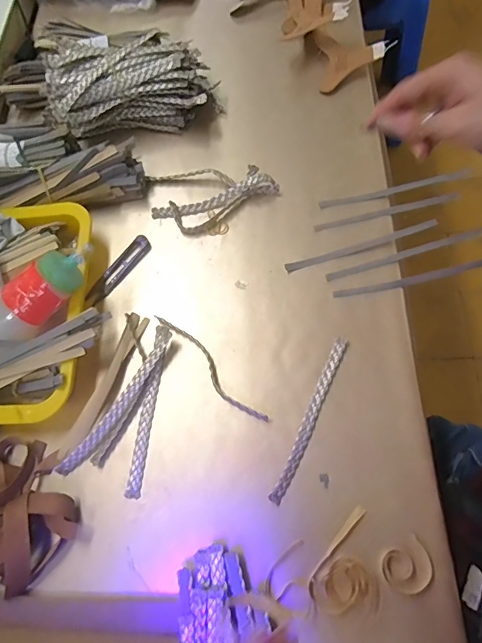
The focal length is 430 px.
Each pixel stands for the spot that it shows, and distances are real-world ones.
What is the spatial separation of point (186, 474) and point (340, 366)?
7.31 inches

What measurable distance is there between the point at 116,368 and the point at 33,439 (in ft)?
0.357

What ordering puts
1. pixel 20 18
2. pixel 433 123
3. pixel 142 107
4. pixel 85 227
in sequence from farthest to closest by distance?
1. pixel 20 18
2. pixel 142 107
3. pixel 85 227
4. pixel 433 123

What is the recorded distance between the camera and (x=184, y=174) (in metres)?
0.536

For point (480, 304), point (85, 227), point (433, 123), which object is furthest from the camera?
point (480, 304)

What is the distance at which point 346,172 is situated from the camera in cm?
52.1

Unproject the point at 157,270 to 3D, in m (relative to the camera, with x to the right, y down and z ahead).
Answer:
(-0.098, -0.059, 0.497)

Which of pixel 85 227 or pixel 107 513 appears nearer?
pixel 107 513

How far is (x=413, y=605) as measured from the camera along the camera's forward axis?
0.353m

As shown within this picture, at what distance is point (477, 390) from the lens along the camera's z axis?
3.530ft

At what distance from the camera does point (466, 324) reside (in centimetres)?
114.0

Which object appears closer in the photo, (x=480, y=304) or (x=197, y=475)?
(x=197, y=475)

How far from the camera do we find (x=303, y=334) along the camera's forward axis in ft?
1.473

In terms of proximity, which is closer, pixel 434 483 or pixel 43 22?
pixel 434 483

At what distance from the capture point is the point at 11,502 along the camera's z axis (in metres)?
0.393

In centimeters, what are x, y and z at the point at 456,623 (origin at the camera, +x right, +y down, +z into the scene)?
(17.6, 24.7, 34.8)

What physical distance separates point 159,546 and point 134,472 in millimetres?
70

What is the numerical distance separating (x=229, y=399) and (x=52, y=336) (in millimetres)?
189

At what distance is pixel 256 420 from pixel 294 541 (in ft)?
0.367

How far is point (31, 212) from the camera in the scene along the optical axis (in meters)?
0.499

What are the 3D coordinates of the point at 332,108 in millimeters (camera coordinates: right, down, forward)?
(119, -278, 554)

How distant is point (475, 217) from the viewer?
120.3 cm

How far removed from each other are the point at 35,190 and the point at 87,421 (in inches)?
11.11
